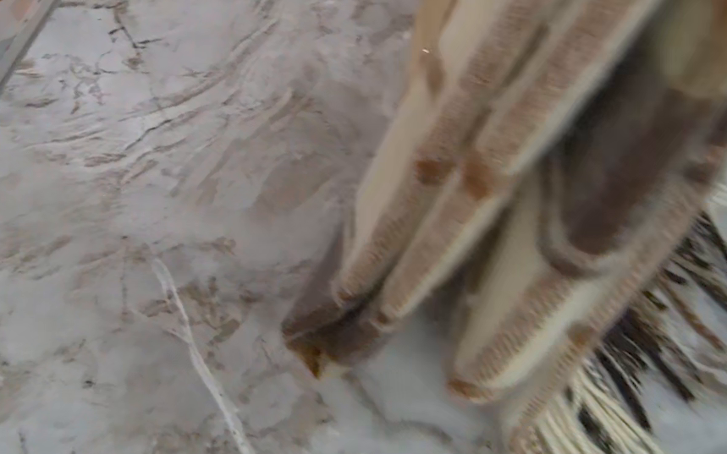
Do you think the plaid scarf at (614, 20) or the surface at (659, 292) is closer to the camera?
A: the plaid scarf at (614, 20) B: the surface at (659, 292)
A: the plaid scarf at (614, 20)
Which of these two is further from the camera: the surface at (372, 340), the surface at (386, 70)?
A: the surface at (386, 70) B: the surface at (372, 340)
A: the surface at (386, 70)
So how far away from us is the surface at (685, 329) in this picture?
A: 35.3 cm B: 107.5 cm C: 20.2 cm D: 61.6 cm
A: 35.3 cm
Find the depth of the surface at (313, 150).
A: 36.4 cm B: 146.1 cm C: 72.9 cm
A: 36.4 cm
Checking: how far is the surface at (54, 333) from my camera right now?
A: 112.8 cm B: 27.1 cm C: 55.3 cm
B: 27.1 cm
Let me know the depth of the surface at (13, 95).
A: 48.4 cm B: 34.0 cm
B: 34.0 cm
